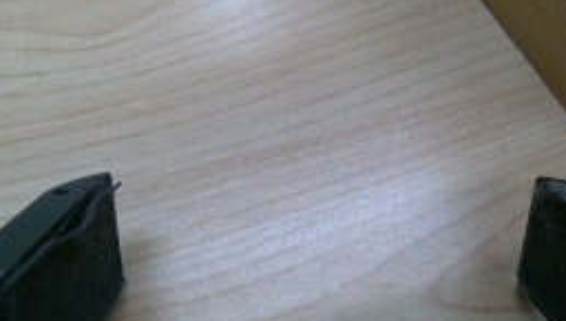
How far into the scene is pixel (549, 171), counting from the camera? Answer: 4.5 inches
Depth to pixel (509, 21), please. Answer: 5.2 inches
How far away from the viewer does pixel (25, 187) sit? Answer: 4.2 inches
How far does pixel (204, 220) lie from the point of view of this shot? Answer: 4.1 inches
please estimate depth for pixel (301, 308) Answer: 3.8 inches
